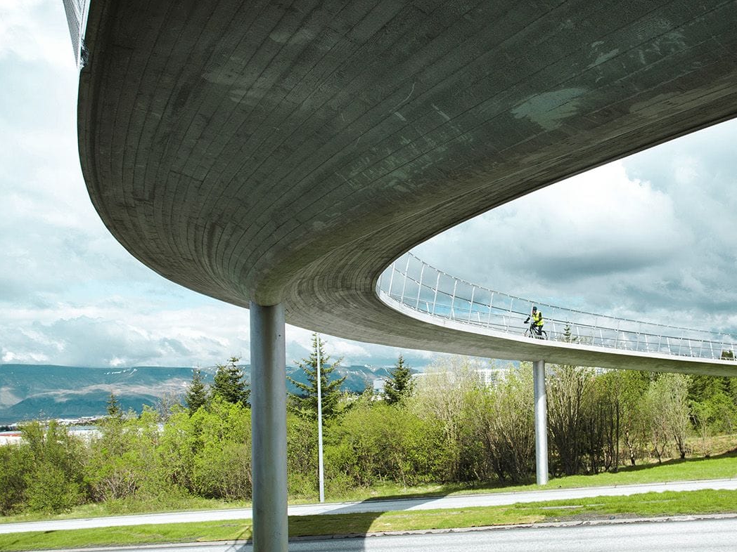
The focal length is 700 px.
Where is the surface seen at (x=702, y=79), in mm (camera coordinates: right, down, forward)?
(1950, -1140, 3981)

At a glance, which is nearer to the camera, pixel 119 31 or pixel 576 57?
pixel 576 57

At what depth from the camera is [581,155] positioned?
5.64 meters

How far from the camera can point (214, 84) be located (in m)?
5.46

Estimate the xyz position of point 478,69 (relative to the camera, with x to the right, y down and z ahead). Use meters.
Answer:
(0.70, -1.28, 4.44)

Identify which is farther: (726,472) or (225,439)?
(225,439)

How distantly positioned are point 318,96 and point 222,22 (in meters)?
0.89

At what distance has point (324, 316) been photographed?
1979 cm

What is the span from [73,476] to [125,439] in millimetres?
4256

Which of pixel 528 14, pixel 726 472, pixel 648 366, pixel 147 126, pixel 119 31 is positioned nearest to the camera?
pixel 528 14

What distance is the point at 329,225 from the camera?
25.1 ft

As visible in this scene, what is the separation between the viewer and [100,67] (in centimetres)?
535

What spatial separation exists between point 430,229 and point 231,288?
15.1ft

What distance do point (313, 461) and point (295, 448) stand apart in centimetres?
133

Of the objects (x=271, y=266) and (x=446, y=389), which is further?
(x=446, y=389)

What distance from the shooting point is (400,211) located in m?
6.87

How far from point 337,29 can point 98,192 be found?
191 inches

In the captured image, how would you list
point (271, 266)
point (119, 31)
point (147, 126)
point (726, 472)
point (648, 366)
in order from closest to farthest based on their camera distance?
point (119, 31) → point (147, 126) → point (271, 266) → point (726, 472) → point (648, 366)

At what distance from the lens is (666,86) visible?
4.10 metres

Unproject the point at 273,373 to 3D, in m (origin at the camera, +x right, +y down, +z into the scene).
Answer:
(-1.44, 1.55, 11.03)

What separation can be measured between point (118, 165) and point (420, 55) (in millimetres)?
4126

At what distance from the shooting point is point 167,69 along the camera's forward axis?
209 inches

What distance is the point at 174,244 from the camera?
10511 millimetres
